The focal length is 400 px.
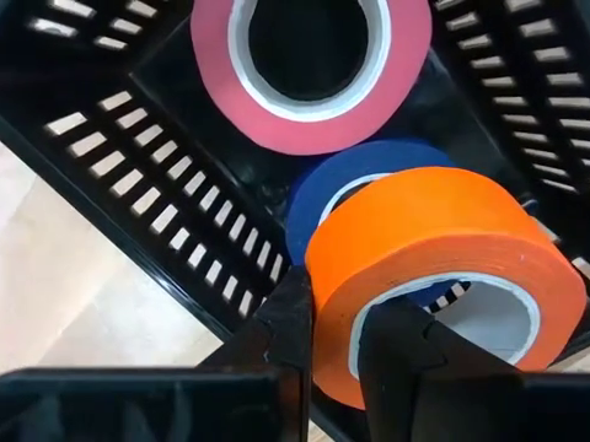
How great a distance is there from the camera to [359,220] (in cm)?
8.7

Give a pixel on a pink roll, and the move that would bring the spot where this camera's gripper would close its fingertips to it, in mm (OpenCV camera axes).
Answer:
(310, 74), offset (-5, -68, 20)

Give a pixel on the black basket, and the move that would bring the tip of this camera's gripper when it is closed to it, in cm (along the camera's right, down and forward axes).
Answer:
[84,161], offset (-6.2, -3.5, -1.1)

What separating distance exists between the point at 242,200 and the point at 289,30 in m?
0.06

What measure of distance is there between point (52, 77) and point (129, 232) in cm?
4.4

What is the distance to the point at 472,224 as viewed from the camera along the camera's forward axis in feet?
0.25

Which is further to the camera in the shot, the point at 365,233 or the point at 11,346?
the point at 11,346

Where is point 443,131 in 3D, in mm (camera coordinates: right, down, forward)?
(50, -30, 135)

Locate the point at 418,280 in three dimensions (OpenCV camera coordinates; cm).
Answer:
(2.5, 1.2, 8.0)

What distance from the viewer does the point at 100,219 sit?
9.6cm

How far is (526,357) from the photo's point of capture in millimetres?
94

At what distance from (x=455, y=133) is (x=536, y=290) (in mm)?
69

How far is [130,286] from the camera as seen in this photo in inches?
6.54

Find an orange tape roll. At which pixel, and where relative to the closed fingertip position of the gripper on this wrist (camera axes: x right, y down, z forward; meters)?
[439, 263], offset (0.018, -0.012, -0.032)

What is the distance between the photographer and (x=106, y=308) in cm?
17.1

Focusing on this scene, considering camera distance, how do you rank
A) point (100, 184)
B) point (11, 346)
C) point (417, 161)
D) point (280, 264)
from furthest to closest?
point (11, 346)
point (280, 264)
point (417, 161)
point (100, 184)

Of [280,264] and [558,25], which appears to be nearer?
[558,25]

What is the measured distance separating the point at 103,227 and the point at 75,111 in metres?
0.03

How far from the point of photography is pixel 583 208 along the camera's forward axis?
125 mm

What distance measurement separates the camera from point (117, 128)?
115mm

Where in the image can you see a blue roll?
(371,173)
